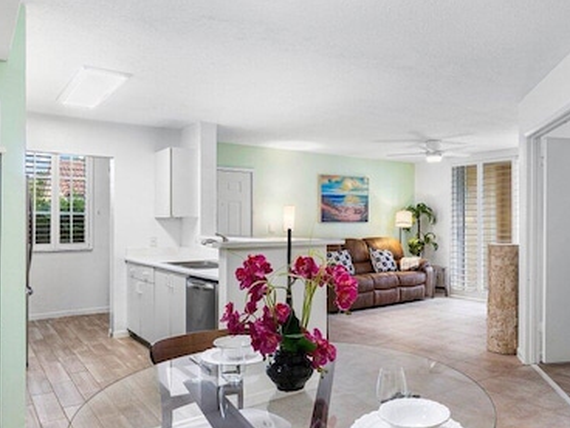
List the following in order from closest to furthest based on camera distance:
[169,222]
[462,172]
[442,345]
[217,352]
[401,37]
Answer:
[217,352] < [401,37] < [442,345] < [169,222] < [462,172]

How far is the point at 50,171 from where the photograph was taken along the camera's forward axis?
6.81m

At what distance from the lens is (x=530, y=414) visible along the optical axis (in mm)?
3014

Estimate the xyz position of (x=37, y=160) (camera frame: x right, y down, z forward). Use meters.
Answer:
(-3.22, -0.69, 6.75)

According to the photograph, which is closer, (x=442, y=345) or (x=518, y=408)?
(x=518, y=408)

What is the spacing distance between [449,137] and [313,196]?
7.89 ft

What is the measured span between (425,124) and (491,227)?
2.92 meters

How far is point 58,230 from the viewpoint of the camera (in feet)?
22.4

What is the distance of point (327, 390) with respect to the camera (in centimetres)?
183

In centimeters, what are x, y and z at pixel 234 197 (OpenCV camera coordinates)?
(-68, -22, 684)

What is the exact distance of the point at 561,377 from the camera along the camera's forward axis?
3.66m

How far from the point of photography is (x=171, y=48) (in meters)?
3.26

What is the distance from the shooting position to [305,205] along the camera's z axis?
7.62 metres

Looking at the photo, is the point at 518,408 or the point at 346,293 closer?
the point at 346,293

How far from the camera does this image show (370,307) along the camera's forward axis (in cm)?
696

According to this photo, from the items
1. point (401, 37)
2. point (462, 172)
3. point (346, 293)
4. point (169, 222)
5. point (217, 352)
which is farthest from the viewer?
point (462, 172)

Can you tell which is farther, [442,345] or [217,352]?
[442,345]

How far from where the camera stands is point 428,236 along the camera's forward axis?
27.8 ft

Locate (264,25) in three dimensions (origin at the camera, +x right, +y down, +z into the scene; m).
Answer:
(-0.11, -1.09, 2.83)

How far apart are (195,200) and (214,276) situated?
5.58 feet

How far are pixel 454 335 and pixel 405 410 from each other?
4122 mm

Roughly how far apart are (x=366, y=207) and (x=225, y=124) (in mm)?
3556

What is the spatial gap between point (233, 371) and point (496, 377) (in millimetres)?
2737
